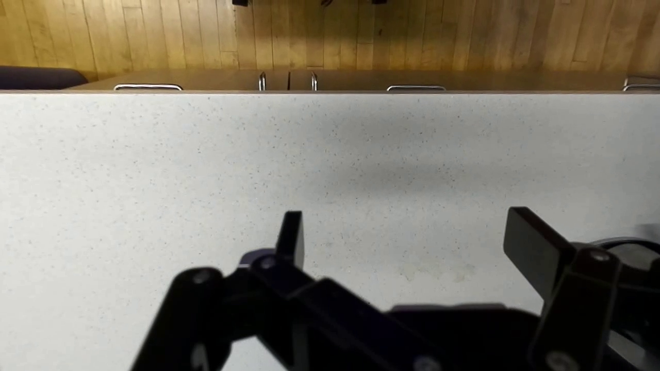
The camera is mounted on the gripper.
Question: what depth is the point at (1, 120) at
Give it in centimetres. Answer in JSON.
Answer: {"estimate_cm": 47.5}

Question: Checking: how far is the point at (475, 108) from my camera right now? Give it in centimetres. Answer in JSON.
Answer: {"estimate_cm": 53.4}

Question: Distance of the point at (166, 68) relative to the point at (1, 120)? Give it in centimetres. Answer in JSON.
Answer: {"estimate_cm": 86.0}

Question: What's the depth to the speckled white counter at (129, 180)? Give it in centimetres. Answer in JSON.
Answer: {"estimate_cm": 51.9}

